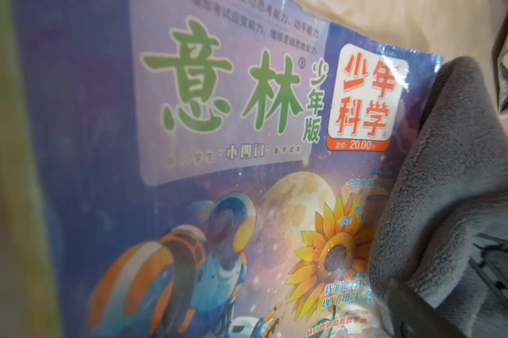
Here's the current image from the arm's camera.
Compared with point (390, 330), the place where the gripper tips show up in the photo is higher.
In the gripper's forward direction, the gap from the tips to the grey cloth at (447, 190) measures 4 cm.
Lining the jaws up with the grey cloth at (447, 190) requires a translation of 9 cm to the right and 2 cm up.
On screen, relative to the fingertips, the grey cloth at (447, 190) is higher.
